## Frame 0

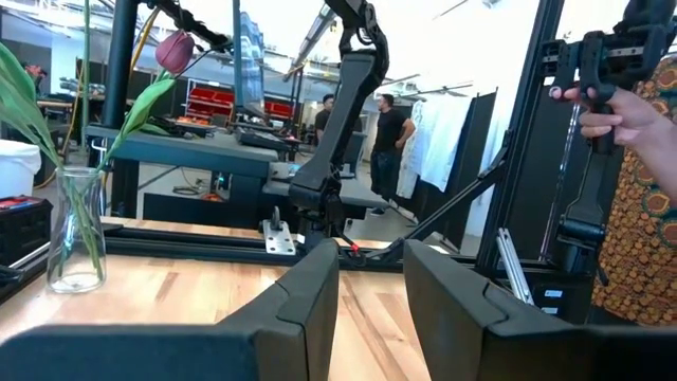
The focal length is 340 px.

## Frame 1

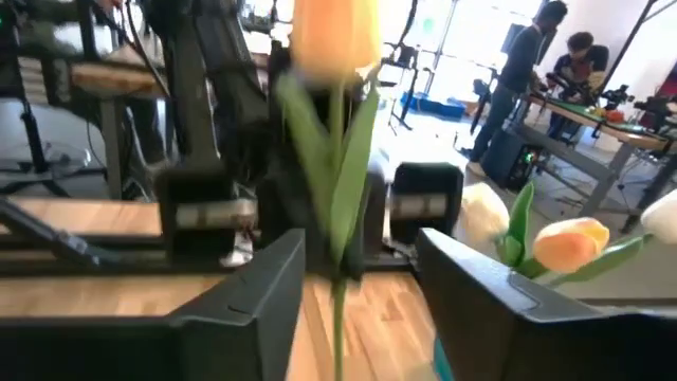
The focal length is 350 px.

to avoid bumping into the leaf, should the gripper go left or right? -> Left
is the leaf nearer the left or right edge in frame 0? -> Left
